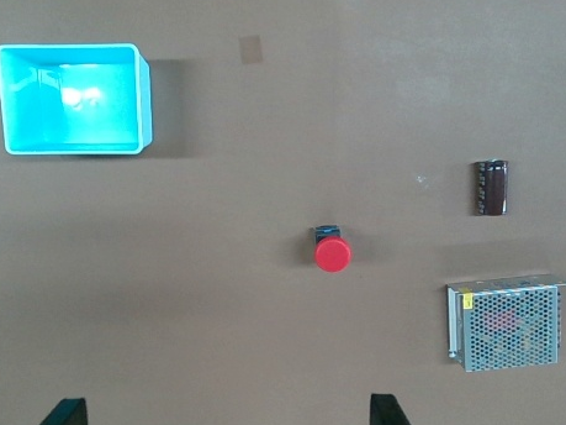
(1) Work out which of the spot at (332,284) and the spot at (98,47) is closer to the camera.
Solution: the spot at (98,47)
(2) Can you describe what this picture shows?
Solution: A view down onto a plain grey-brown surface with a few separate objects on it, including a bright blue container and a perforated metal box, and two dark gripper tips at the bottom edge.
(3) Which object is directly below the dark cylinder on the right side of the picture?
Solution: The perforated metal box
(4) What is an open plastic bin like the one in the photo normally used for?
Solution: It is used for holding or sorting small items.
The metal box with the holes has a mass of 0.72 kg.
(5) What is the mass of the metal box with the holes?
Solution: 0.72 kg
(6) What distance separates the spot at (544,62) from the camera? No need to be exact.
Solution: 554 mm
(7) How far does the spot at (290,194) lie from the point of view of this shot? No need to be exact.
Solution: 570 mm
